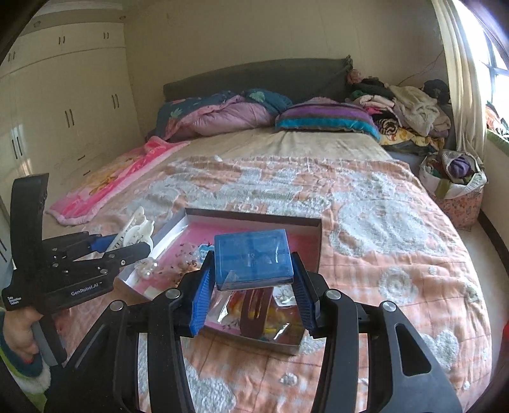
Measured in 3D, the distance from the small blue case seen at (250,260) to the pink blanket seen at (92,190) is 110 cm.
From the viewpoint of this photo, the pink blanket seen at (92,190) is 78 cm away.
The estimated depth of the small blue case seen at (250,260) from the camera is 10 cm.
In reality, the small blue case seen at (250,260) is 4 cm wide.
